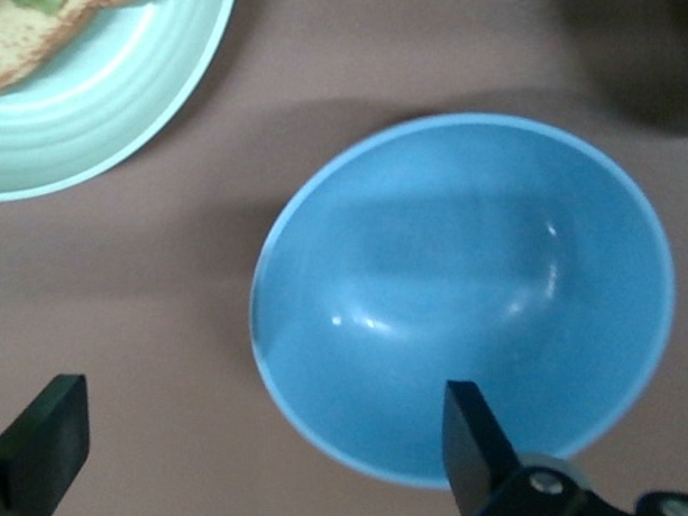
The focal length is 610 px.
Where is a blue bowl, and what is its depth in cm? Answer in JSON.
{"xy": [464, 296], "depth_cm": 24.1}
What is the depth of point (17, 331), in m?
0.265
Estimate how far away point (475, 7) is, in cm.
21.8
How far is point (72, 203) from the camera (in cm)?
24.6
